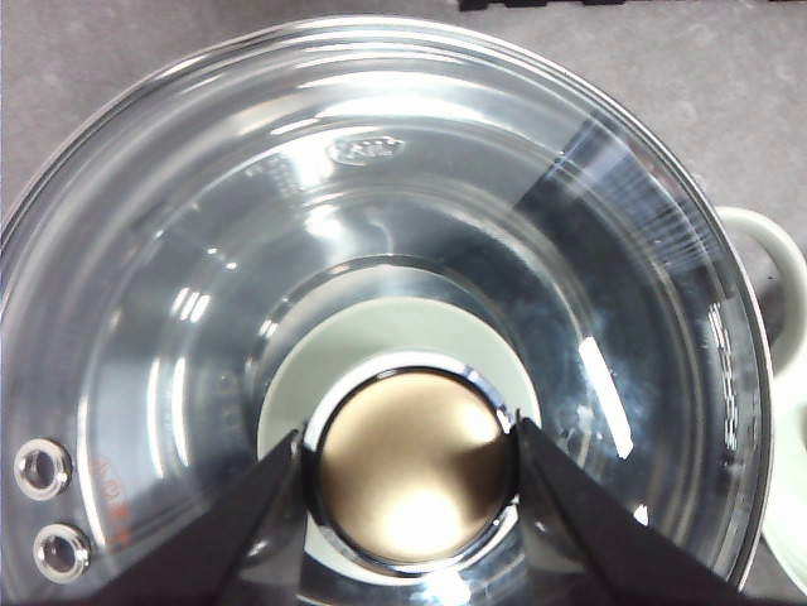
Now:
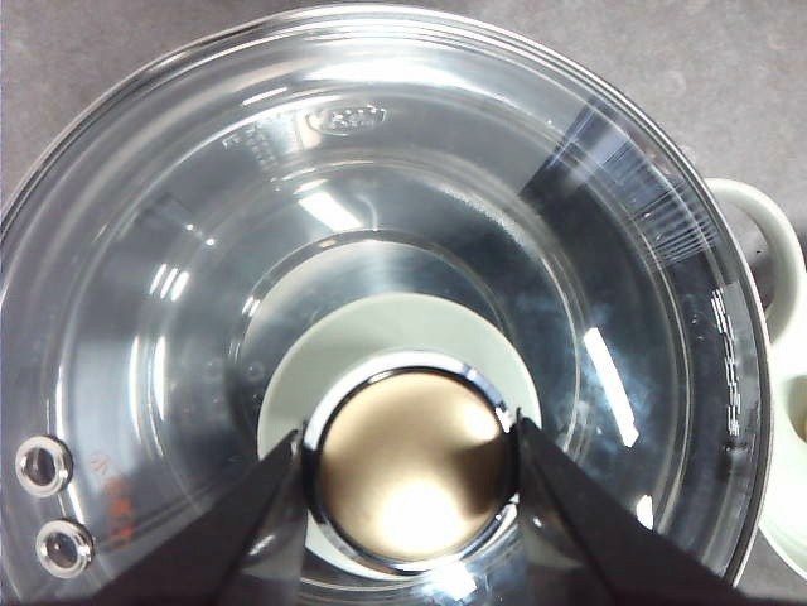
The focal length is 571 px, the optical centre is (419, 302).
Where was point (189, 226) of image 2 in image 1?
[211, 250]
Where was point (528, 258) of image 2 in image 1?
[541, 283]
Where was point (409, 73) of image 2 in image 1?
[426, 107]
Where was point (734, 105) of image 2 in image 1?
[744, 134]
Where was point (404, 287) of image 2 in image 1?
hidden
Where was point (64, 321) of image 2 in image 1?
[92, 342]
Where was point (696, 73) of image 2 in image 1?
[706, 103]
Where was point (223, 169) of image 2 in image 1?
[247, 197]
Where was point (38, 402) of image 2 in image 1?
[64, 420]
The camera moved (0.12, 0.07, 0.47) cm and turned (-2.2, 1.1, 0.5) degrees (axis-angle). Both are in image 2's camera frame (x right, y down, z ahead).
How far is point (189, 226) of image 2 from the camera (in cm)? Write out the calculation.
In image 1: (211, 250)
Lens distortion: small
Without the rotation = (211, 250) rotated by (2.2, -1.1, -0.5) degrees = (197, 229)
Shift in x = 197 - 189 = 8 px, too small to triangulate
Depth by eye ≈ 19.0 cm
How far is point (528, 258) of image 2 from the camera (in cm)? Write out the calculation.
In image 1: (541, 283)
Lens distortion: small
Without the rotation = (541, 283) rotated by (2.2, -1.1, -0.5) degrees = (530, 260)
Shift in x = 530 - 528 = 2 px, too small to triangulate
Depth by eye ≈ 23.4 cm
